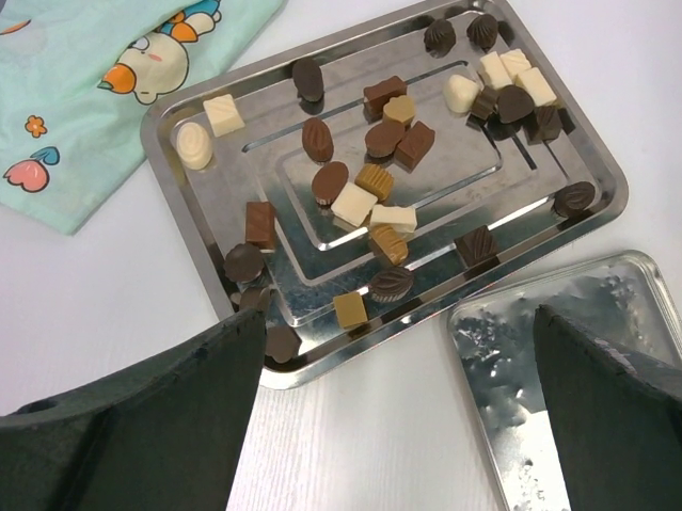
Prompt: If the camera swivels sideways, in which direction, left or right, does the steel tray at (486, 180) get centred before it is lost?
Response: Right.

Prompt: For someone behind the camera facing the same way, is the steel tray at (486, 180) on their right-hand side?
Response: Yes.

